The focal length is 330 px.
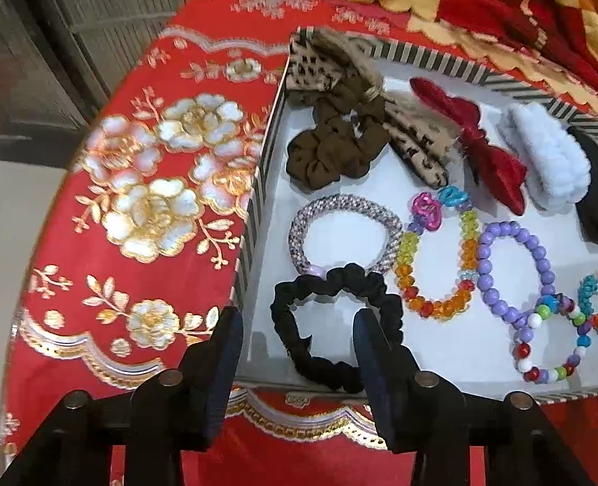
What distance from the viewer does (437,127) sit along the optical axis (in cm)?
18.4

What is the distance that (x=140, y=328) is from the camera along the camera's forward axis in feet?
0.543

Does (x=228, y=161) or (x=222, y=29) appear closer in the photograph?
(x=228, y=161)

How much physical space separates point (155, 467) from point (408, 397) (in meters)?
0.063

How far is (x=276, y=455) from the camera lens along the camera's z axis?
14.5 centimetres

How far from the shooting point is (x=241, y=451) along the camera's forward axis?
0.146 m

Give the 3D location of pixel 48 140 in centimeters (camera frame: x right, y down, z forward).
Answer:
(-118.7, -48.2, 116.6)

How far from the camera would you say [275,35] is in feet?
0.829

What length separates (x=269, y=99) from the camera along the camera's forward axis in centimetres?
22.3

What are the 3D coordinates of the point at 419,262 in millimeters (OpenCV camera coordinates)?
(69, 11, 180)

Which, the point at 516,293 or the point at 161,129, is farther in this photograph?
the point at 161,129

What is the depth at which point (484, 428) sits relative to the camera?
6.5 centimetres

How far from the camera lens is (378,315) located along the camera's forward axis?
0.168 meters

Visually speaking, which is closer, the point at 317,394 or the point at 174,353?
the point at 317,394

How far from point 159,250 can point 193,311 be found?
42 mm

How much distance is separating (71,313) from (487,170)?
0.845ft

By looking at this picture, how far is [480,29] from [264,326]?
1.190 feet
